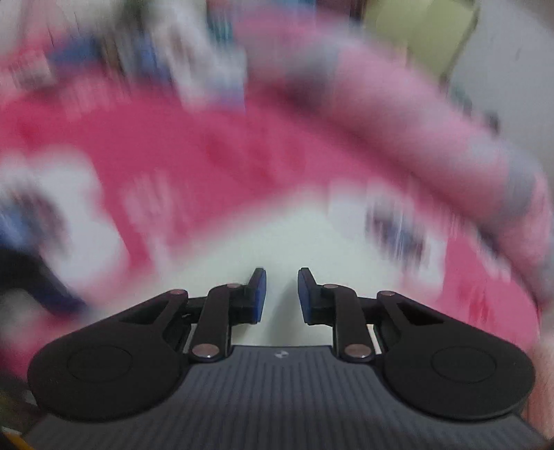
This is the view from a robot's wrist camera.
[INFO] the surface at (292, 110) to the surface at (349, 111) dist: 154 millimetres
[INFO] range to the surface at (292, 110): 618 millimetres
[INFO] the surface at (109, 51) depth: 410 millimetres
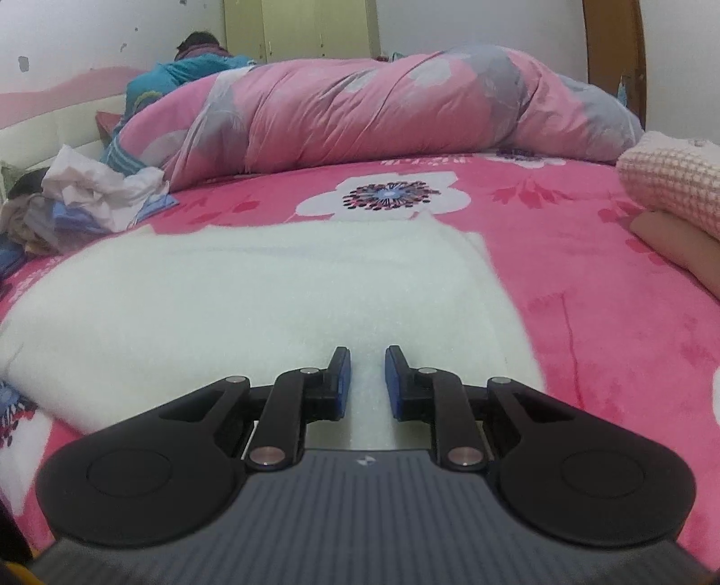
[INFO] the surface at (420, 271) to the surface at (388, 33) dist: 2519 millimetres
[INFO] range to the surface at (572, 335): 187 millimetres
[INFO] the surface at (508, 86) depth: 609 millimetres
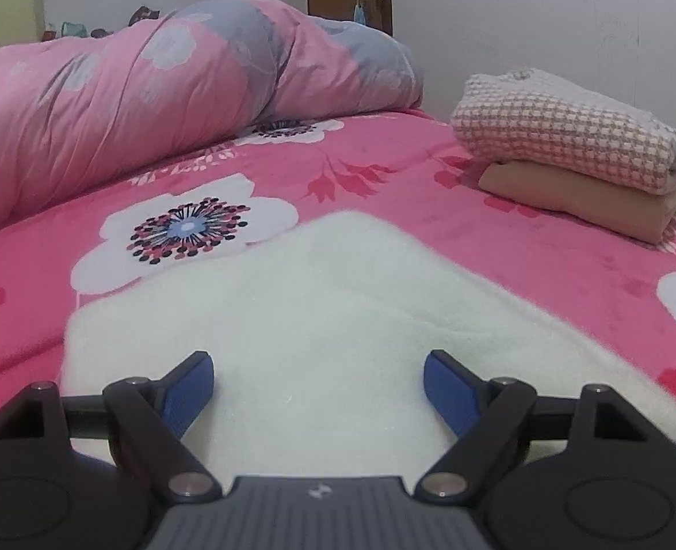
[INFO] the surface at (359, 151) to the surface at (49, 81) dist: 471 millimetres
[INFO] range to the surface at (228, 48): 617 millimetres
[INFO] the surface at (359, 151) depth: 635 millimetres
